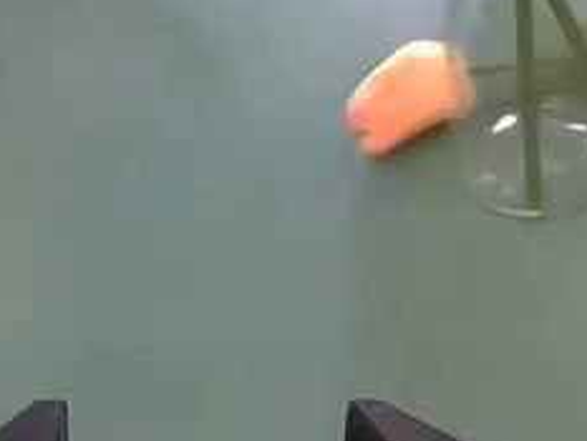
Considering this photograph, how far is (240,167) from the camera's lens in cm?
35.1

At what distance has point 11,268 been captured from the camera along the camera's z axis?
0.35 meters

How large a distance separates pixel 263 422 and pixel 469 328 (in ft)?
0.24

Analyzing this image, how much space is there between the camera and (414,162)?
32.6 cm

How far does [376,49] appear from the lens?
0.37m

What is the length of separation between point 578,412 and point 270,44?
0.22m

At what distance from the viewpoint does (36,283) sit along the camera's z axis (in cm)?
34.5

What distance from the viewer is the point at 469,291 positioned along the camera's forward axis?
285 millimetres

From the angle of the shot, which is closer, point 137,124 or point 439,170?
point 439,170

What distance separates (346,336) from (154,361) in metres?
0.07

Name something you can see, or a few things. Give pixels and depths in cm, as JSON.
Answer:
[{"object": "rosebud", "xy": [406, 94], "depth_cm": 31.4}]

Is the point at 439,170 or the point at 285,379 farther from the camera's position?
the point at 439,170

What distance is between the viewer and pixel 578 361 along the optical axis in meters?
0.26

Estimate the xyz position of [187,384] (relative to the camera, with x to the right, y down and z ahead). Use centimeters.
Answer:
(-3.9, 6.0, 29.2)

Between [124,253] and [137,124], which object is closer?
[124,253]

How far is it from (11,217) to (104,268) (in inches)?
2.69

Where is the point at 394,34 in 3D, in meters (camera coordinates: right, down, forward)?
(0.041, -0.079, 0.373)

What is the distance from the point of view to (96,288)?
0.33 meters
